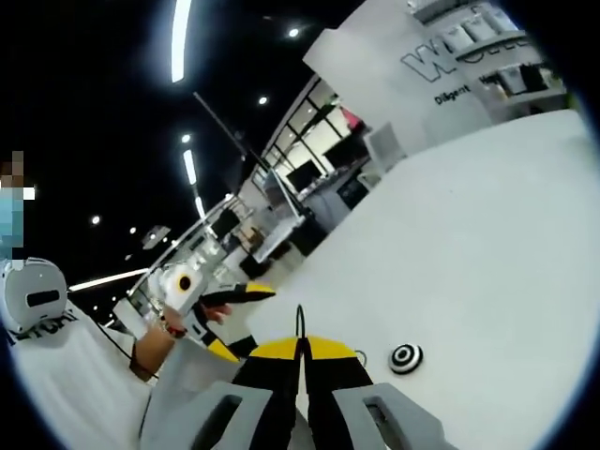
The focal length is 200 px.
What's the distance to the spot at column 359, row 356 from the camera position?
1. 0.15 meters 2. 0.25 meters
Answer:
2
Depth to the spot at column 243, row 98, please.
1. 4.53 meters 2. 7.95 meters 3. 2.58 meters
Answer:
3
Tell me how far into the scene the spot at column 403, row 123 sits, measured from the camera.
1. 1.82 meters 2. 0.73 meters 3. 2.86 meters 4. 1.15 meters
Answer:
1
